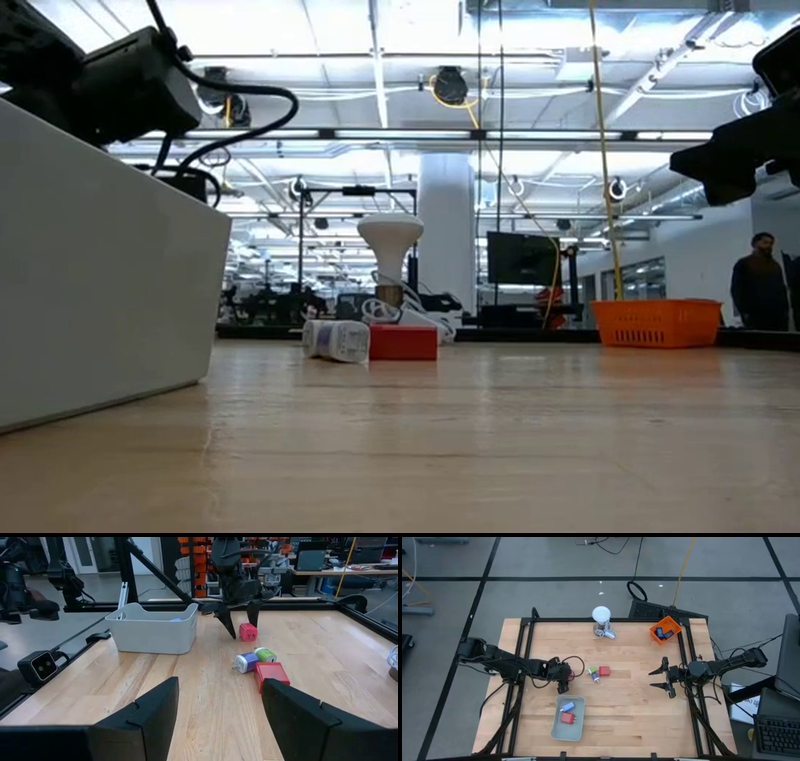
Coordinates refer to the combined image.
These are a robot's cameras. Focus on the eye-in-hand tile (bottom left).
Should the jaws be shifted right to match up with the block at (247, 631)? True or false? True.
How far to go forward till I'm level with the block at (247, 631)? 0.39 meters in the pointing direction.
